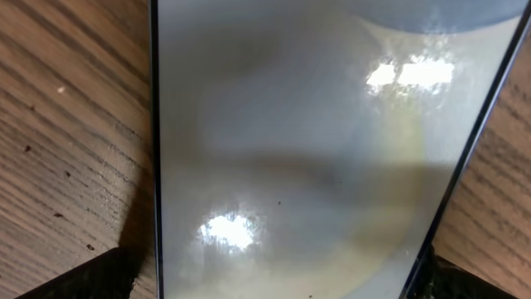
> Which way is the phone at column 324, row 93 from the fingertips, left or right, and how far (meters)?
0.013 meters right or so.
